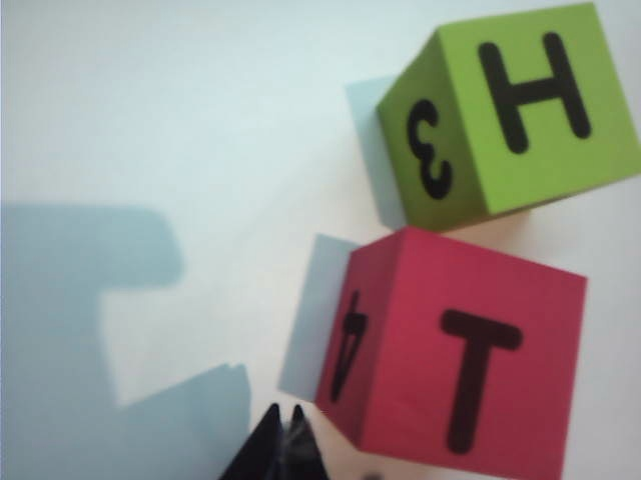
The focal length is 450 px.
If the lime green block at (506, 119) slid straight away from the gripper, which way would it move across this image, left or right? right
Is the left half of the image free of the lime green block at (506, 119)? yes
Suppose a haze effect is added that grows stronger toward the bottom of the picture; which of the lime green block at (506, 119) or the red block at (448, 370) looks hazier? the red block
